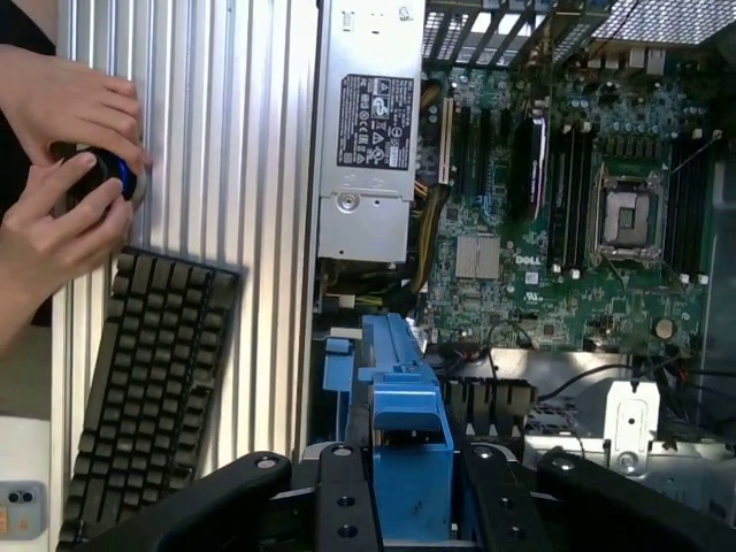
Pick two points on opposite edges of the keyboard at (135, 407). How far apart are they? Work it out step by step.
Actual size ≈ 12.0 cm
Edge pixels: (90, 397), (205, 424)
Apparent size = √((205 - 90)² + (424 - 397)²) = 118 px
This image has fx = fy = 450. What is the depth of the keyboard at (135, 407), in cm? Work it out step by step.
Depth = focal length × actual size / apparent size = 450 × 12.0 / 118 = 45.8 cm
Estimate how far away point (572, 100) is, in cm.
45.7
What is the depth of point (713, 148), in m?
0.47
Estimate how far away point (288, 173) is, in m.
0.49
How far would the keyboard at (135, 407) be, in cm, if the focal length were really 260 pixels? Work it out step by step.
Depth = focal length × actual size / apparent size = 260 × 12.0 / 118 = 26.4 cm
